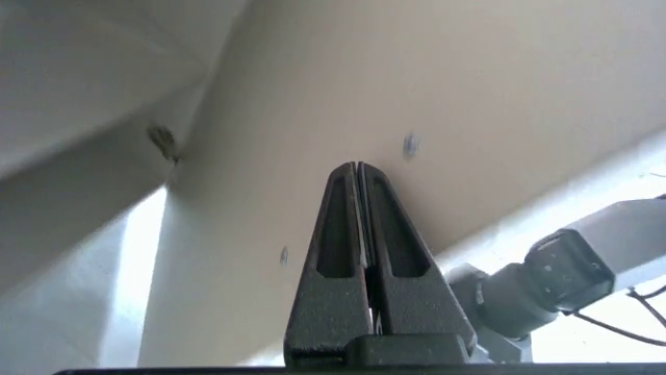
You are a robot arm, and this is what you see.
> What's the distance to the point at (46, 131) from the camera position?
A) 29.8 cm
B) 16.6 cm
A
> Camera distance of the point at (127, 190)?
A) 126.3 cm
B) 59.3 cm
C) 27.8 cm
B
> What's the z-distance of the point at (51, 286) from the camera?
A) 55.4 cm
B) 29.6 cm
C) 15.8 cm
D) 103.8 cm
A
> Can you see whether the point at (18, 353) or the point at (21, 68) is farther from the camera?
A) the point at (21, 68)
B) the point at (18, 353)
B
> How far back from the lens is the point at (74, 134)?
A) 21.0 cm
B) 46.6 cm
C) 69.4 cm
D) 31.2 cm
D
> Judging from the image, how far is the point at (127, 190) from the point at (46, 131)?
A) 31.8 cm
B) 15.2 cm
A
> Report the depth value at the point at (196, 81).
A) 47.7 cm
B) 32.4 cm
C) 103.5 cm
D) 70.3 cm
A
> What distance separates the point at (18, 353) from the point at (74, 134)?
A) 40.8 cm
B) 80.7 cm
A
